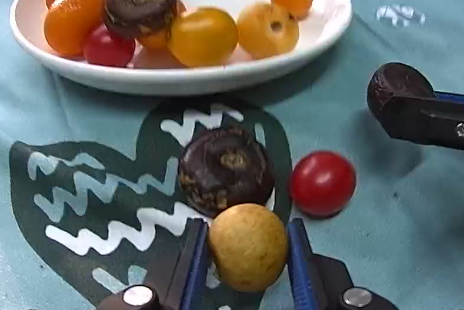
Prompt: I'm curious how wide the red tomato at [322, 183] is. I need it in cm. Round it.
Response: Roughly 3 cm.

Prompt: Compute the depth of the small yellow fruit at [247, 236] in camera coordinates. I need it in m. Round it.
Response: Roughly 0.11 m.

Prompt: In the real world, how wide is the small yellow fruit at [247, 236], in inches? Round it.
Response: Roughly 1 in.

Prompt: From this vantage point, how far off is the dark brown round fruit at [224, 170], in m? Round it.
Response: Roughly 0.15 m.

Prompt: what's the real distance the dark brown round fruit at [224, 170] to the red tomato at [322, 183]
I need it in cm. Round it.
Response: Roughly 4 cm.

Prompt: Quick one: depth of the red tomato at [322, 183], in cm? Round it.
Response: Roughly 15 cm.

